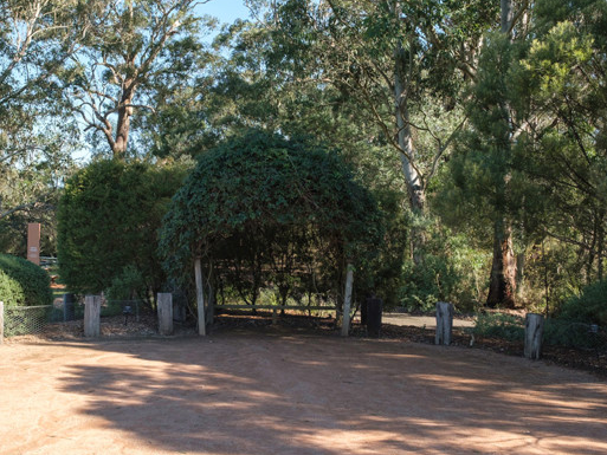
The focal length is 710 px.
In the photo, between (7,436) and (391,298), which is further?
(391,298)

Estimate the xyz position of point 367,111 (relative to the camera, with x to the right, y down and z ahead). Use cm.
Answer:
(201, -370, 2268)

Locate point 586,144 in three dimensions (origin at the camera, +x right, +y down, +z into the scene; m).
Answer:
(4.49, -1.32, 11.54)

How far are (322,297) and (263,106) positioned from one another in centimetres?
905

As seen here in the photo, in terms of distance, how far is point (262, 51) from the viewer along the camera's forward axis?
24.2 metres

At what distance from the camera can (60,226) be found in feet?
52.4

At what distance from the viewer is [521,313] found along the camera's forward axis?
18044 millimetres

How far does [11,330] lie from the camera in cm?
1254

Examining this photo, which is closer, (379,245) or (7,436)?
(7,436)

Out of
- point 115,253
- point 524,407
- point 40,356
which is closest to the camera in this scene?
point 524,407

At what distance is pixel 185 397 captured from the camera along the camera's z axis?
8.51 meters

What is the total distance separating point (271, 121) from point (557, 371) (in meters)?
15.7

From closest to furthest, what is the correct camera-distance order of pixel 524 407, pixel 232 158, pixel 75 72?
pixel 524 407, pixel 232 158, pixel 75 72

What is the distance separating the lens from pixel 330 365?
1082 centimetres

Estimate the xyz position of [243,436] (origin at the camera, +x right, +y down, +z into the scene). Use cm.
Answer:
(-60, 206, 695)

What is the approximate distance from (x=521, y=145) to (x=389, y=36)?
19.2 feet

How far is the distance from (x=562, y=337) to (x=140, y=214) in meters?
8.85

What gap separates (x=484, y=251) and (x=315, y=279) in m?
6.04

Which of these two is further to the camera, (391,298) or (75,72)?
(75,72)

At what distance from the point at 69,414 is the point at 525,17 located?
59.1ft

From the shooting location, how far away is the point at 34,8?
21089 mm

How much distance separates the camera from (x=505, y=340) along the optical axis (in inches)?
541

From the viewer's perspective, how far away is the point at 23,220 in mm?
32798
